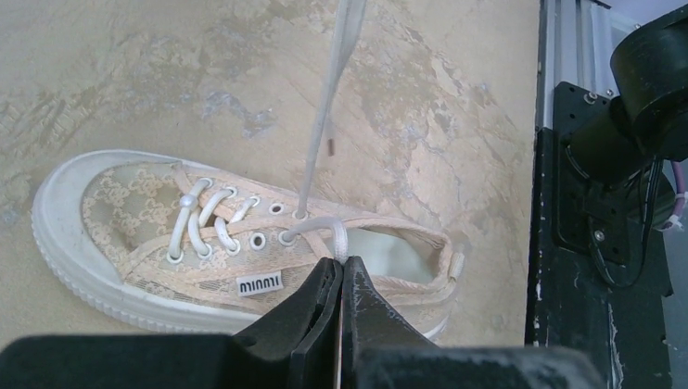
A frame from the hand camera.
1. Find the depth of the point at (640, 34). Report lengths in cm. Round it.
approx. 28 cm
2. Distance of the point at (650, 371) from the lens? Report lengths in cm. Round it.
approx. 28 cm
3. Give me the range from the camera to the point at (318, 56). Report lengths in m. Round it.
approx. 0.37 m
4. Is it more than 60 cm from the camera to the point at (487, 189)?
no
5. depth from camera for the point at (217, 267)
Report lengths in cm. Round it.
approx. 21 cm
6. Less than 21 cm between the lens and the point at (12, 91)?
no
